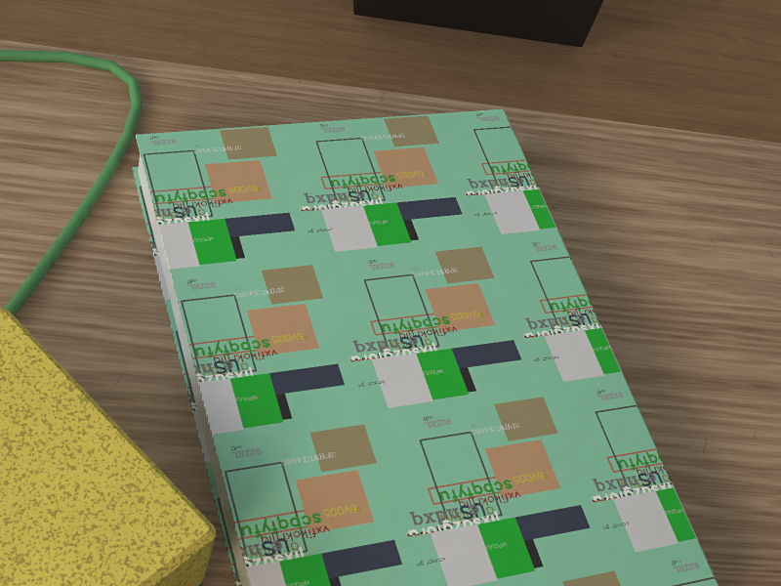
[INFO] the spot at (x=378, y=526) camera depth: 37.4cm
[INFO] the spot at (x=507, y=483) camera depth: 39.2cm
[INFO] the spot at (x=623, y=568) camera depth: 38.4cm
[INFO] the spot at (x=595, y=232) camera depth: 48.3cm
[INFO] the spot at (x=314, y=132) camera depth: 45.7cm
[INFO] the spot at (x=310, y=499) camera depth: 37.5cm
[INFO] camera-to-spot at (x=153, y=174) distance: 43.1cm
